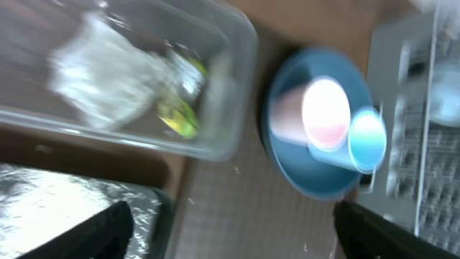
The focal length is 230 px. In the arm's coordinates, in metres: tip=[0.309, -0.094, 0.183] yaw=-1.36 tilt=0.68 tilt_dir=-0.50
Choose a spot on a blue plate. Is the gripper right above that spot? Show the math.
Blue plate: pixel (323, 180)
Spot straight below the gripper: (151, 165)
Offset right in the picture: about 0.239 m
Offset up in the picture: about -0.031 m
Picture right, in the arm's axes = (cos(yaw), sin(yaw)) = (cos(-1.36), sin(-1.36)) = (0.209, -0.978)
Picture up, in the arm's axes = (-sin(yaw), cos(yaw)) = (0.978, 0.209)
Move = offset right * picture right + offset up * picture up = 0.239 * (0.209, -0.978) + (-0.031) * (0.978, 0.209) = (0.020, -0.240) m
Goal = tip + move = (0.309, -0.094) + (0.020, -0.240) = (0.329, -0.334) m
Distance to move = sqrt(0.020^2 + (-0.240)^2) = 0.241 m
Lined up (within 0.02 m)? 0.241 >= 0.02, so no
